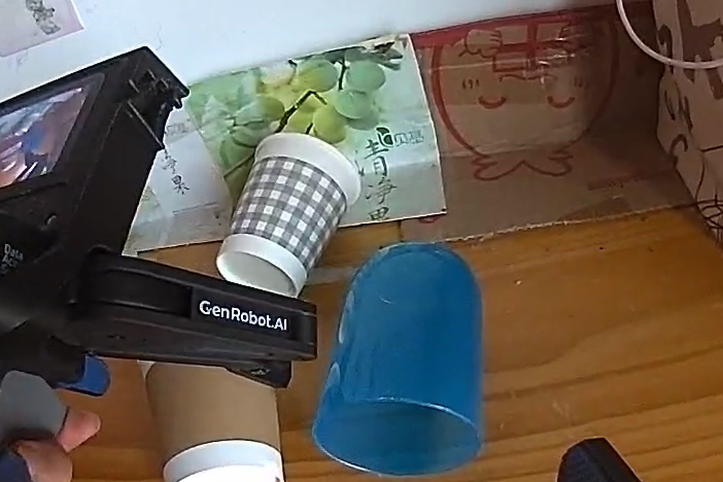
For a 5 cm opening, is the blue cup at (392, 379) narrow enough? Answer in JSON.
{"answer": false}
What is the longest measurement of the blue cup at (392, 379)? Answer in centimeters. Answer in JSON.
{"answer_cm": 11.0}
